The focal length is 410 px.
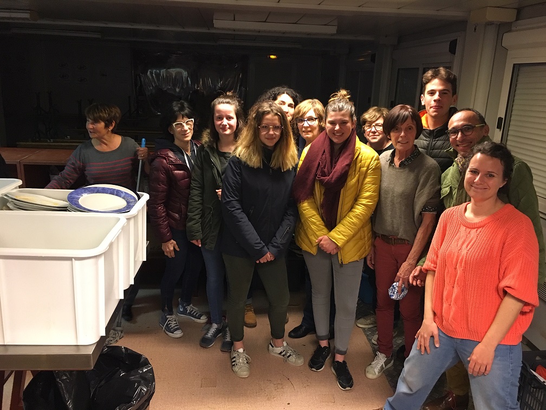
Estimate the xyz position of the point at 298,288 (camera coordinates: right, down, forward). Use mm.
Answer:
(198, 653, 3188)

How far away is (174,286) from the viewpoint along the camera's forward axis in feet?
8.73

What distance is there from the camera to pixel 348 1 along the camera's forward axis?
99.7 inches

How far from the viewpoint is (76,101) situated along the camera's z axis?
5996 millimetres

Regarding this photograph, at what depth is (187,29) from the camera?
174 inches

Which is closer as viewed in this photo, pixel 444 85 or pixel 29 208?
pixel 29 208

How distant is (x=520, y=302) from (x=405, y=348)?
3.10 ft

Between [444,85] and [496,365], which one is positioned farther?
[444,85]

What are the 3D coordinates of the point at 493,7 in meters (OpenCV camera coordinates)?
(1.38, -1.24, 2.55)

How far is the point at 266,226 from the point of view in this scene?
210 cm

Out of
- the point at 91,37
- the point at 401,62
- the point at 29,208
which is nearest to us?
the point at 29,208

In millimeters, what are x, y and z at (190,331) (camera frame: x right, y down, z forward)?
(-535, 825, 2648)

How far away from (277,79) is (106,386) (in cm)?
545

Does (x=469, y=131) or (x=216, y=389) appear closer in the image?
(x=469, y=131)

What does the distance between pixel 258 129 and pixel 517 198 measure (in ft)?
3.90

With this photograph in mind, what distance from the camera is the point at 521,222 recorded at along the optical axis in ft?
4.84

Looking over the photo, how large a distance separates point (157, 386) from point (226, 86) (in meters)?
4.95

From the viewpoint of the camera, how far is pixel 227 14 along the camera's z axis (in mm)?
3320

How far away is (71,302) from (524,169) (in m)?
1.71

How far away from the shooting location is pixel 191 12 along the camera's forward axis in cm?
339

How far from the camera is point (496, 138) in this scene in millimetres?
2885

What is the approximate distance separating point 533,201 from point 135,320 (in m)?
2.40

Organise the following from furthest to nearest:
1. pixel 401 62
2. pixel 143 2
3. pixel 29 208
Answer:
pixel 401 62 → pixel 143 2 → pixel 29 208
